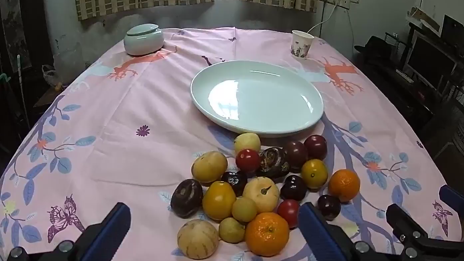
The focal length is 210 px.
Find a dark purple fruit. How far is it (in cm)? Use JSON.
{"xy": [186, 200], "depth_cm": 21.6}
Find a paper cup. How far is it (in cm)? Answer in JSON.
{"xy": [302, 41], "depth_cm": 51.6}
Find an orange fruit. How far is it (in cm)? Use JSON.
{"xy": [267, 232], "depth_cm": 17.9}
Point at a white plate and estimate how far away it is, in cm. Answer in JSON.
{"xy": [265, 99], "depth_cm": 39.3}
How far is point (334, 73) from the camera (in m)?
0.494
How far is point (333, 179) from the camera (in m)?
0.228
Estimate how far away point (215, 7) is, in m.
1.065
